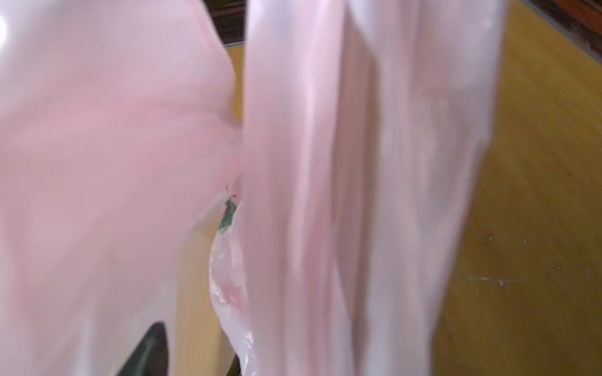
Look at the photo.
Prompt: Give me the depth of the spot at pixel (583, 275).
Response: 396 mm, roughly.

Prompt: What's the distance to the spot at pixel (523, 309) from the camera position?
Response: About 379 mm from the camera.

Prompt: How far into the scene is the spot at pixel (531, 172), counting from the camera?
Response: About 463 mm.

Prompt: The spot at pixel (579, 334) and the spot at pixel (565, 106): which of them is farther from the lens?
Response: Looks like the spot at pixel (565, 106).

Prompt: What distance is the spot at pixel (543, 82) from the camera at?
Response: The camera is 547 mm from the spot at pixel (543, 82).

Prompt: Find out if the spot at pixel (564, 72) is farther than 400 mm from the camera
Response: Yes.

Prompt: How far do you reckon the spot at pixel (583, 275) is from the spot at pixel (531, 172)?
Response: Roughly 113 mm.

